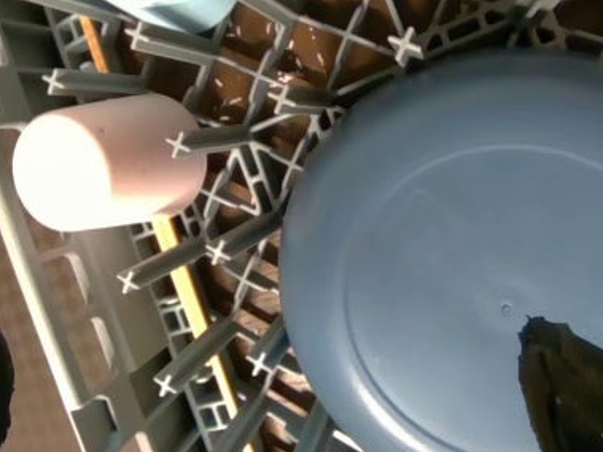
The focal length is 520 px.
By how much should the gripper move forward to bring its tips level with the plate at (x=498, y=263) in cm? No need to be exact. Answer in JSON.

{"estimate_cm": 8}

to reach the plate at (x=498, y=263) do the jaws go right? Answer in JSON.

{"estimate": true}

